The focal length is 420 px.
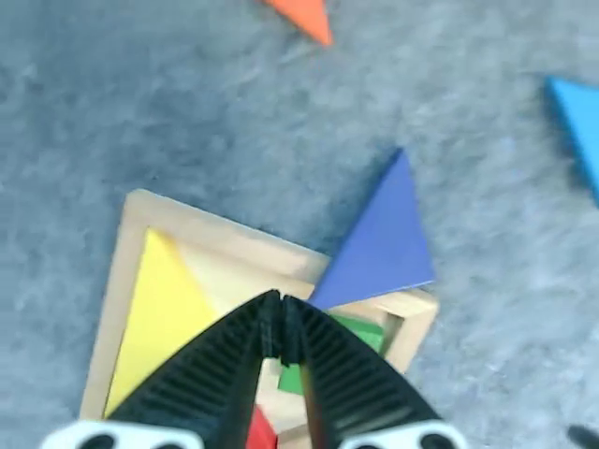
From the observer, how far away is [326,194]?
0.508 ft

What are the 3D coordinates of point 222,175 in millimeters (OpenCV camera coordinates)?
(-33, -18, 156)

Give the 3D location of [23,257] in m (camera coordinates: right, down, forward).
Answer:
(-0.117, 0.013, 0.174)

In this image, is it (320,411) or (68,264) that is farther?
(68,264)

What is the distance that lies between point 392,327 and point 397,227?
41 millimetres

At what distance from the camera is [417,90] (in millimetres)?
142

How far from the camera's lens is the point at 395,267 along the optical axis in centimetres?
15.2

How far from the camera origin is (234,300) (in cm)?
17.0

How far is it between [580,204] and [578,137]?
2.7cm

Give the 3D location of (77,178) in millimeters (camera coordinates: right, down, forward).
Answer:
(-88, -18, 161)

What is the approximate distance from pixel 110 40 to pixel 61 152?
0.150 ft

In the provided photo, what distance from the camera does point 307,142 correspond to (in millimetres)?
150

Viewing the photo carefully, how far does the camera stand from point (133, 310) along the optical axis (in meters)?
0.17

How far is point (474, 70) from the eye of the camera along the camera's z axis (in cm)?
13.8

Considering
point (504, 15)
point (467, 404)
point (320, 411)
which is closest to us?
point (320, 411)

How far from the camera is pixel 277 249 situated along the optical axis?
0.16 m

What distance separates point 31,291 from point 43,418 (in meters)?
0.07

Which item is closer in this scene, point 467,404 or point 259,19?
point 259,19

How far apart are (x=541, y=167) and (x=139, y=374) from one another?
173mm

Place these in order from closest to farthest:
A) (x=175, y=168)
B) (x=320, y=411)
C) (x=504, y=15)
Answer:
(x=320, y=411) < (x=504, y=15) < (x=175, y=168)

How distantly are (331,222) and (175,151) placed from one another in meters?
0.06

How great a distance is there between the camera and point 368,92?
0.469 ft

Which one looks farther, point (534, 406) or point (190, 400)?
point (534, 406)
